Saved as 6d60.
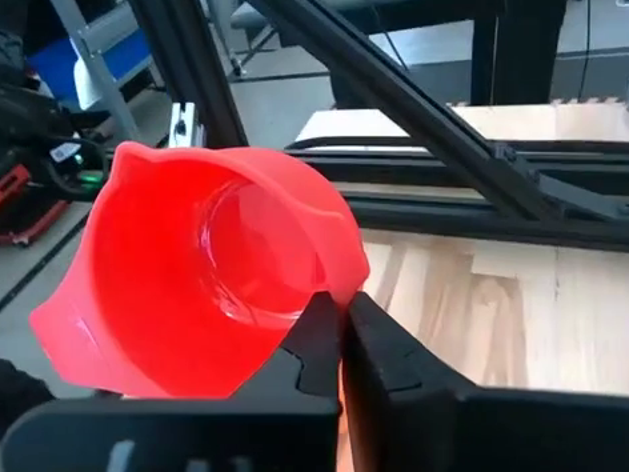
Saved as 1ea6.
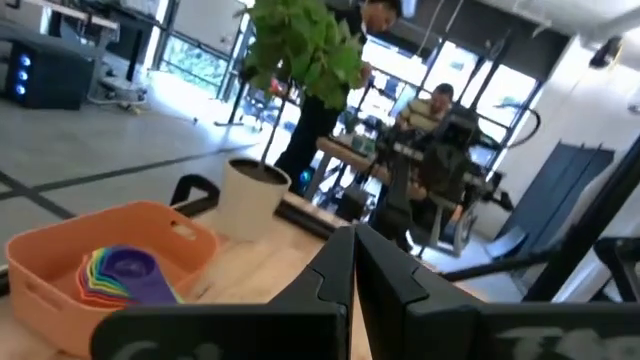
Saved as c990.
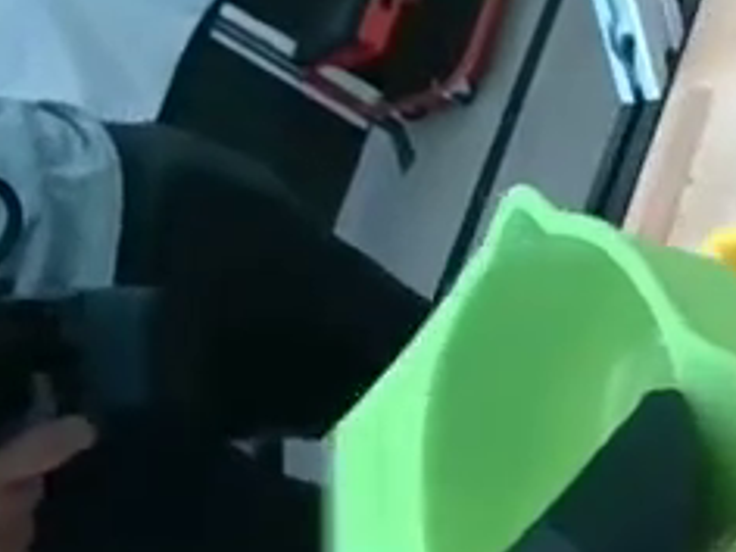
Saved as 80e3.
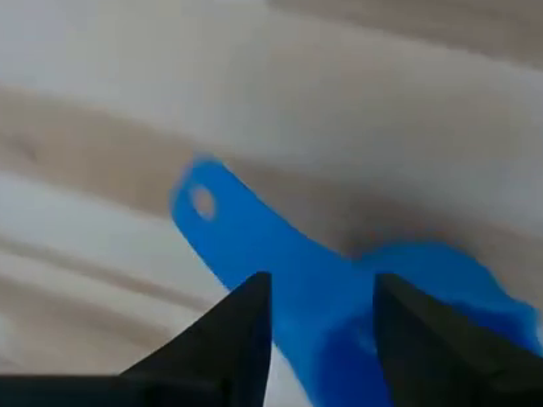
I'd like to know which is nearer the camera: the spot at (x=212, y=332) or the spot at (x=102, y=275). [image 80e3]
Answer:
The spot at (x=212, y=332)
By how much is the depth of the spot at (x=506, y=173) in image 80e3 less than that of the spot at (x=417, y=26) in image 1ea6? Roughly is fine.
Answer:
156 inches
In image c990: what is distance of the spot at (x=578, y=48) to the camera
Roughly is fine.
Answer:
Roughly 73 inches
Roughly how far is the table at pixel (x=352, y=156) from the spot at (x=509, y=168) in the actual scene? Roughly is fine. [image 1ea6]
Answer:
Roughly 107 inches
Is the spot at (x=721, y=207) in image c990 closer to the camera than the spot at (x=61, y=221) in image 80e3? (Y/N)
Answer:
N
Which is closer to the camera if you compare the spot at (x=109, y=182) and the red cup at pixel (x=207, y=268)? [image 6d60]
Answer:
The spot at (x=109, y=182)
